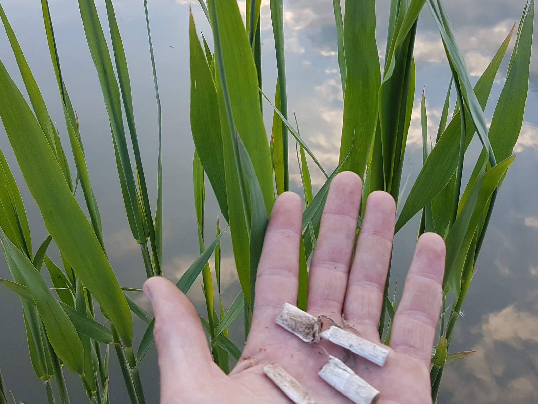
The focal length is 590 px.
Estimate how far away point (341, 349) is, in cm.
27.6
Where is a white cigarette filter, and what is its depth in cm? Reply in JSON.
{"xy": [356, 344], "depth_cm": 26.3}
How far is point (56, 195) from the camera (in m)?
0.231
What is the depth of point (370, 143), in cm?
26.2
